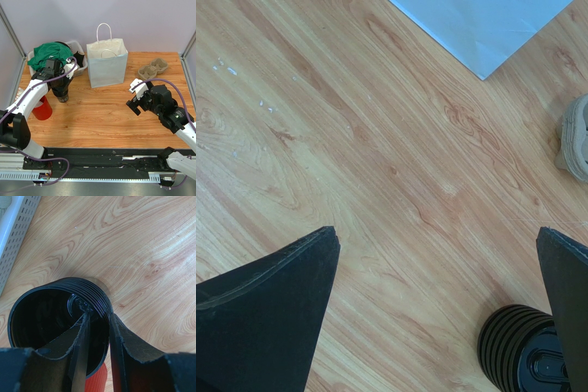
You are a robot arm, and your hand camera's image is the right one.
Should the TCP slide left or right to align with the takeout coffee at pixel [521, 351]? Hmm, right.
